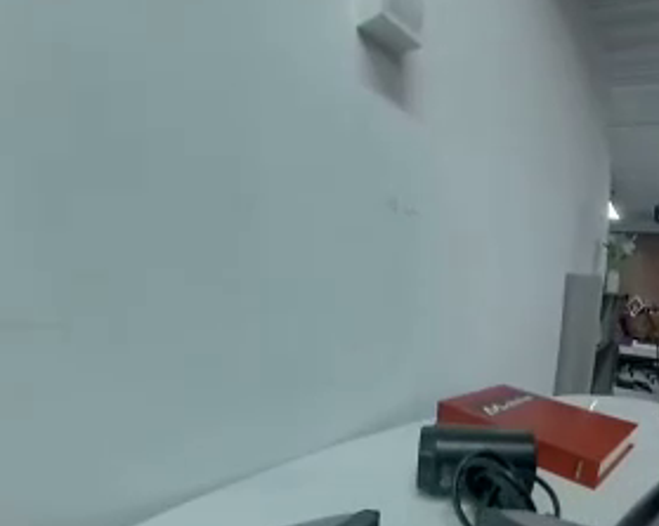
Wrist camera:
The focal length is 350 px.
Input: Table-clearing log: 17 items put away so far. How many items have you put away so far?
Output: 17 items
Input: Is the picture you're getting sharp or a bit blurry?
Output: A bit blurry
Input: How far away does the red book at (572, 435) sit from the point where this was shot in centimeters?
Output: I'd estimate 33.1 cm.
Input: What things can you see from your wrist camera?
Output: I can see a white wall with a small box-like fixture, a round-edged white table, a thick book, a dark cylindrical object with a cable, and part of a room in the background.
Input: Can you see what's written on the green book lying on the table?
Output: The book on the table is red, not green, and the pale lettering on its cover is too blurry to read fully.
